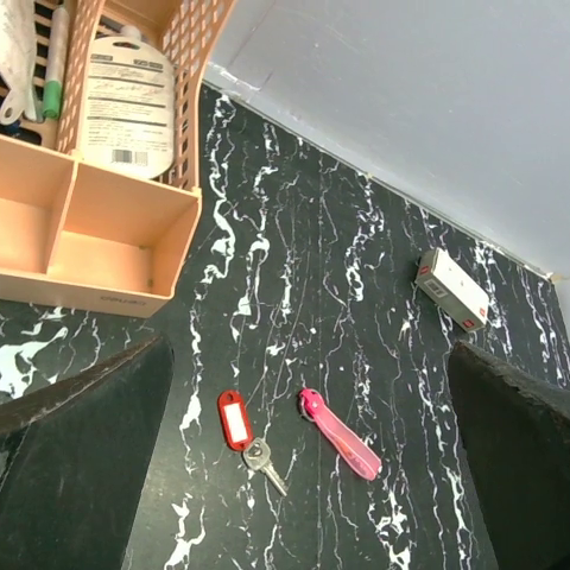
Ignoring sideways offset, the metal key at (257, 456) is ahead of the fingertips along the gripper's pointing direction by 5.7 cm.
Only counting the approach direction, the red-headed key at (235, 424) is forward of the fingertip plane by 7.5 cm.
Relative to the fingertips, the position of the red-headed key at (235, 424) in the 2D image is lower.
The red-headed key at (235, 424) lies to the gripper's left.
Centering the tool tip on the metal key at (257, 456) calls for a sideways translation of 4.4 cm left.
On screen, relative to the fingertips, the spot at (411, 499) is lower.
